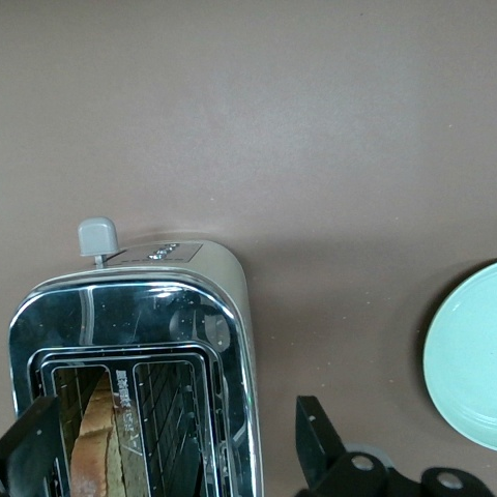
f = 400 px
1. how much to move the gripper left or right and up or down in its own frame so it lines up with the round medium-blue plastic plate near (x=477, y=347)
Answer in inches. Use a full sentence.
Aligning the claw with the round medium-blue plastic plate near (x=477, y=347) in the gripper's frame takes 11.1 inches right and 2.0 inches down.
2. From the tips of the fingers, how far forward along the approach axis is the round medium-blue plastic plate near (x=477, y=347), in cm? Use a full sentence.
The axial distance from the jaws to the round medium-blue plastic plate near (x=477, y=347) is 22.7 centimeters.
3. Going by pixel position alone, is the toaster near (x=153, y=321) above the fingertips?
Yes.
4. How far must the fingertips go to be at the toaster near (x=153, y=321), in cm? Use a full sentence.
The distance from the fingertips to the toaster near (x=153, y=321) is 7.5 centimeters.
